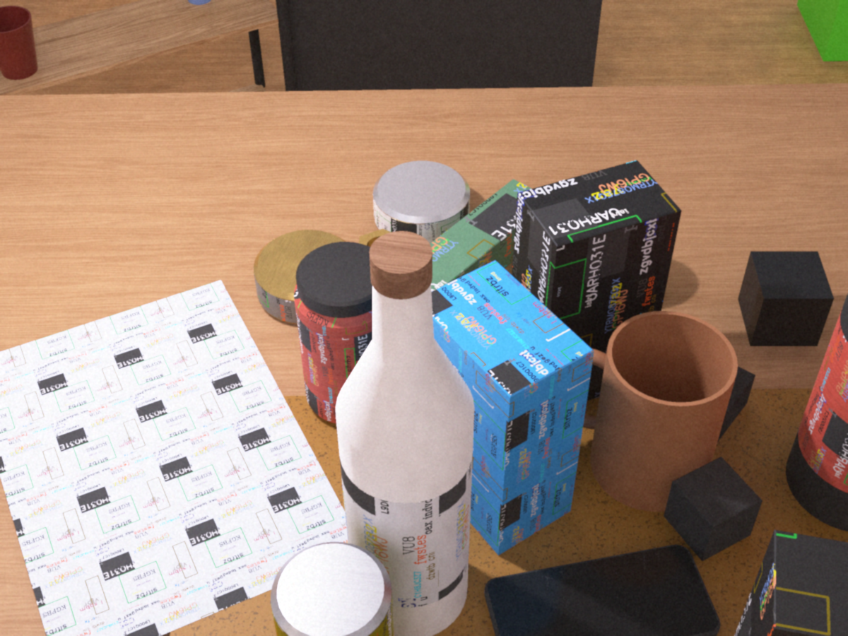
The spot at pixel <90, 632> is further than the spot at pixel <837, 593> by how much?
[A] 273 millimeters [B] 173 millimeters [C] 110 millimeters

[B] 173 millimeters

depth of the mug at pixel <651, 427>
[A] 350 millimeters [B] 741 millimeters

[B] 741 millimeters

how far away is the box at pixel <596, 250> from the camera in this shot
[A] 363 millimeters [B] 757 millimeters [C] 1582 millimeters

[B] 757 millimeters

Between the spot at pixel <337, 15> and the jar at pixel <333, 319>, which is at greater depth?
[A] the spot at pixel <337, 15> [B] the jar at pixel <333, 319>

[A] the spot at pixel <337, 15>

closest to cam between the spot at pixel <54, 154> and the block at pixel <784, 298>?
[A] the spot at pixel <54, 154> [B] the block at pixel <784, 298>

[B] the block at pixel <784, 298>

